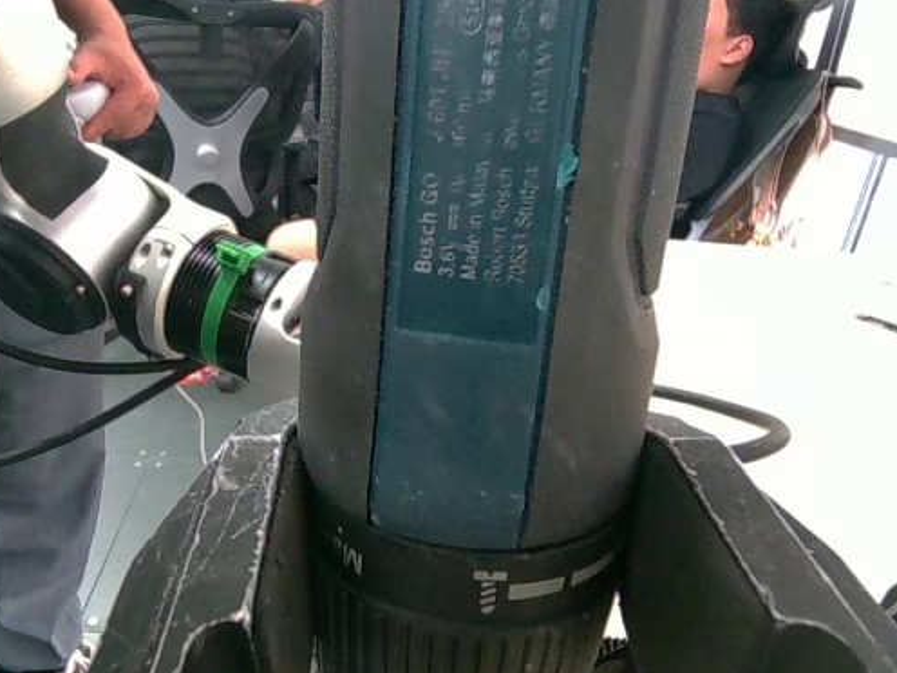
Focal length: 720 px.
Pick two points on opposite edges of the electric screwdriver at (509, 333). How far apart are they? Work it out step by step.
Actual size ≈ 3.5 cm
Edges: (302, 319), (656, 344)
Size in the image = √((656 - 302)² + (344 - 319)²) = 355 px
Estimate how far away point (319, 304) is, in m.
0.07
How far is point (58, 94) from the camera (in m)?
0.27
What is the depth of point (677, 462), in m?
0.07
